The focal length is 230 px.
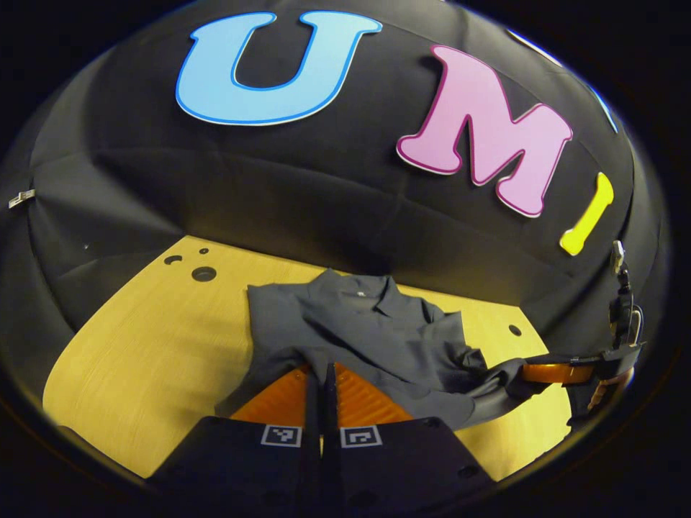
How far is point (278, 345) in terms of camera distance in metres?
0.304

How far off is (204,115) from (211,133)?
0.045m

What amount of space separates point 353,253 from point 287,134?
1.019 ft

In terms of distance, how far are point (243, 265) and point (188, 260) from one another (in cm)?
13.9

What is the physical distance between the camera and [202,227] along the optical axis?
47.8 centimetres

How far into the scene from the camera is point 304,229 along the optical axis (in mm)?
467

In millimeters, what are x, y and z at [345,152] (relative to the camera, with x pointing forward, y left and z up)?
(340, -3, 198)

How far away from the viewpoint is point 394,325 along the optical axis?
42.3cm

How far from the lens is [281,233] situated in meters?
0.480

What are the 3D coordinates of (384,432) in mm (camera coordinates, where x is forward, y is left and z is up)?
(64, -17, -74)

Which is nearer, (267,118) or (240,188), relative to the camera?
(267,118)

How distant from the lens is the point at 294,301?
15.54 inches

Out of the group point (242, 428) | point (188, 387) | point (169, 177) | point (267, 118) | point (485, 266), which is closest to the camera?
point (242, 428)

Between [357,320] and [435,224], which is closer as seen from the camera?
[357,320]

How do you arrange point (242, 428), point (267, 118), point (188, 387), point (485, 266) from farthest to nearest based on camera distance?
point (485, 266) > point (267, 118) > point (188, 387) > point (242, 428)

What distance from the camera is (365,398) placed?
0.096 m

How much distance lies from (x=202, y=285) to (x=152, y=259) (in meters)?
0.272

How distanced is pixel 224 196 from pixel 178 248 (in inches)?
8.61

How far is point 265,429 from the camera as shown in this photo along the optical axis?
60 mm

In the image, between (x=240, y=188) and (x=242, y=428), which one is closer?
(x=242, y=428)

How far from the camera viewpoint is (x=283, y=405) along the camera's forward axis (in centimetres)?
8.5

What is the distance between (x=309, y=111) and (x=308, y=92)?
0.130ft

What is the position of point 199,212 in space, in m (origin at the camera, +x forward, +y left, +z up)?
(0.440, 0.330, 0.124)
